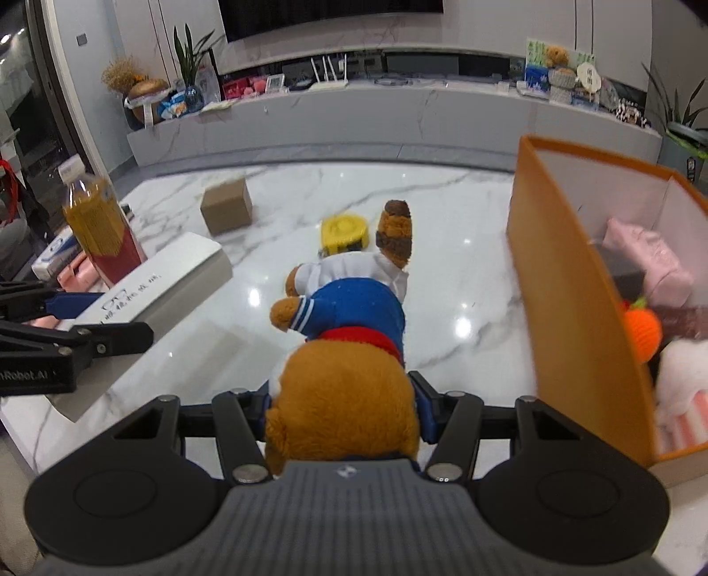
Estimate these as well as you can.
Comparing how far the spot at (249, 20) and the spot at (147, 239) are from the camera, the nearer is the spot at (147, 239).
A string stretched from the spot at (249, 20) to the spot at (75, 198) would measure 69 in.
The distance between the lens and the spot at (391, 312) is 5 in.
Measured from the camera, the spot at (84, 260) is 15 in away.
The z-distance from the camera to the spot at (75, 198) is 10 in.
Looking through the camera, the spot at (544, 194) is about 8 in away.
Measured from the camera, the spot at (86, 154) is 68 in away.
